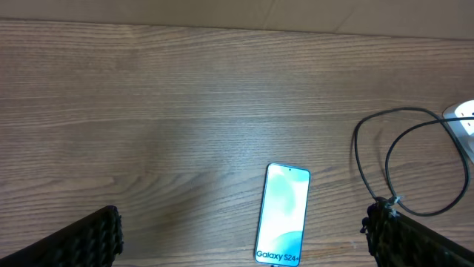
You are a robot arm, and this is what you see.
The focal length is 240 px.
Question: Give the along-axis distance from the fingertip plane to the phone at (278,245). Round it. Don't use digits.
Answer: twenty centimetres

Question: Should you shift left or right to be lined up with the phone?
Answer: right

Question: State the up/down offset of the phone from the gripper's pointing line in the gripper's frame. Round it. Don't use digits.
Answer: down twenty-six centimetres

